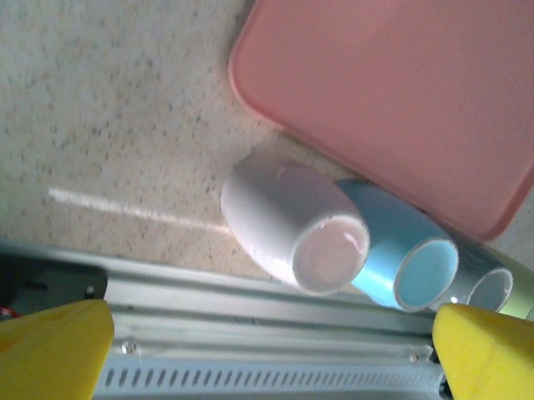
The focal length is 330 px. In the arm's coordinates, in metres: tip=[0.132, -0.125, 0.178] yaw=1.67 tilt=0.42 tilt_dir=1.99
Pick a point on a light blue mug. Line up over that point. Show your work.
Light blue mug: pixel (400, 259)
Going straight down, the gripper lands at: (183, 174)
Offset right in the picture ≈ 0.118 m
Offset up in the picture ≈ -0.044 m
Picture right, in the arm's axes = (cos(yaw), sin(yaw)) = (cos(1.67), sin(1.67)) = (-0.099, 0.995)
Picture up, in the arm's axes = (-sin(yaw), cos(yaw)) = (-0.995, -0.099)
Move = offset right × picture right + offset up × picture up = 0.118 × (-0.099, 0.995) + (-0.044) × (-0.995, -0.099) = (0.032, 0.122) m
New position = tip + move = (0.132, -0.125) + (0.032, 0.122) = (0.164, -0.003) m
Length of the move = √(0.032² + 0.122²) = 0.126 m
Lined up already (within 0.02 m)? 0.126 ≥ 0.02, so no
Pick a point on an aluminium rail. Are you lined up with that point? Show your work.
Aluminium rail: pixel (251, 292)
Going straight down, the gripper lands at: (183, 174)
Offset right in the picture ≈ 0.051 m
Offset up in the picture ≈ -0.117 m
Picture right, in the arm's axes = (cos(yaw), sin(yaw)) = (cos(1.67), sin(1.67)) = (-0.099, 0.995)
Picture up, in the arm's axes = (-sin(yaw), cos(yaw)) = (-0.995, -0.099)
Move = offset right × picture right + offset up × picture up = 0.051 × (-0.099, 0.995) + (-0.117) × (-0.995, -0.099) = (0.111, 0.062) m
New position = tip + move = (0.132, -0.125) + (0.111, 0.062) = (0.243, -0.063) m
Length of the move = √(0.111² + 0.062²) = 0.127 m
Lined up (within 0.02 m)? 0.127 ≥ 0.02, so no
